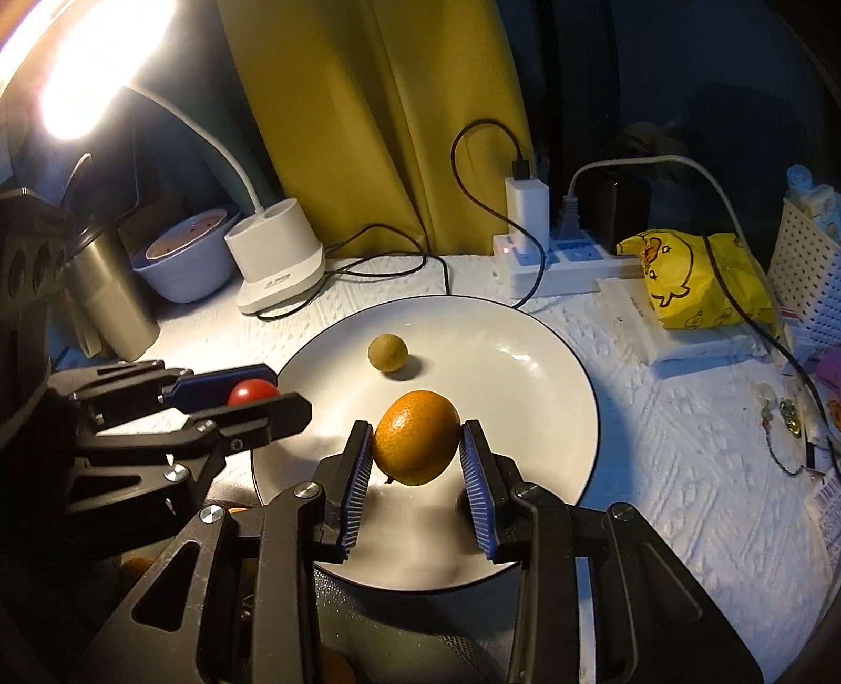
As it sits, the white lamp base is 2 cm tall.
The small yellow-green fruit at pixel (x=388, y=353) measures 2 cm across.
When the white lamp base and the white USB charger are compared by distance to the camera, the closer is the white USB charger.
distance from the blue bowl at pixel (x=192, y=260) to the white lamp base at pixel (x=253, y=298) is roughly 9 cm
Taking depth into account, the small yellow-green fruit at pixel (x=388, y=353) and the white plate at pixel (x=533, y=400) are 9 cm apart.
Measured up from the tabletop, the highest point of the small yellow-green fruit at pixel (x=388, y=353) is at 3 cm.
